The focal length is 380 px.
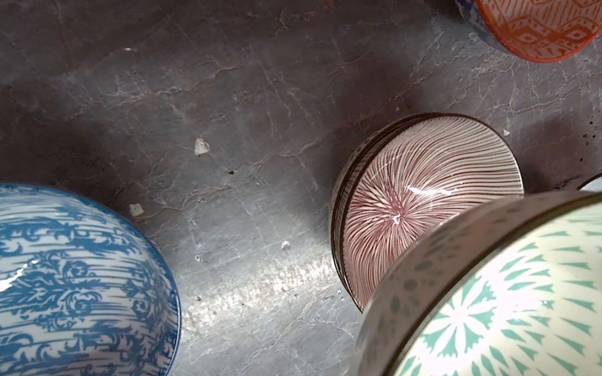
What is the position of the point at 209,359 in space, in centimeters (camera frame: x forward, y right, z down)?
(25.4, -5.8, 10.5)

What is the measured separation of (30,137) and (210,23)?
104mm

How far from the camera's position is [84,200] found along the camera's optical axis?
0.169m

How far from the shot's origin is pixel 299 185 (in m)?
0.247

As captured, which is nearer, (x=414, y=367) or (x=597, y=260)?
(x=597, y=260)

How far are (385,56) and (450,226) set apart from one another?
17.5cm

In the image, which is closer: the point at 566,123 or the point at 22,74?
the point at 22,74

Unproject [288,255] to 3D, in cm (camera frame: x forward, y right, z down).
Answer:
(25.4, -0.6, 4.2)

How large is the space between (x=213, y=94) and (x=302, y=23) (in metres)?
0.065

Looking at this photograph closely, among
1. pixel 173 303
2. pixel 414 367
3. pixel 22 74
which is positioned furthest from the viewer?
pixel 22 74

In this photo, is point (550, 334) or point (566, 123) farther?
point (566, 123)

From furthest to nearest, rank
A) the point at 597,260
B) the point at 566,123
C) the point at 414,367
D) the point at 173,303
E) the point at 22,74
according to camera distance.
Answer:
the point at 566,123 > the point at 22,74 > the point at 173,303 > the point at 414,367 > the point at 597,260

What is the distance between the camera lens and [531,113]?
27.7 cm

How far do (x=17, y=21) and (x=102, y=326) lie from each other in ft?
0.480

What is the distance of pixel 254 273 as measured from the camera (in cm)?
25.0

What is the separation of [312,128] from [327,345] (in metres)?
0.146

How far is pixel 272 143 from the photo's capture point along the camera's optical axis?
23.9 centimetres

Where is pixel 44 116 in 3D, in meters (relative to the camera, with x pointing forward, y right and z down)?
(0.213, -0.125, -0.032)

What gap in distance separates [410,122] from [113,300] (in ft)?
0.599

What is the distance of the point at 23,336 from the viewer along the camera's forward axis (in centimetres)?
21.4

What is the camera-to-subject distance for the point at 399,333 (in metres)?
0.072

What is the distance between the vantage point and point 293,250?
254 millimetres

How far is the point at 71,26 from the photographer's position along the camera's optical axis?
0.684 ft
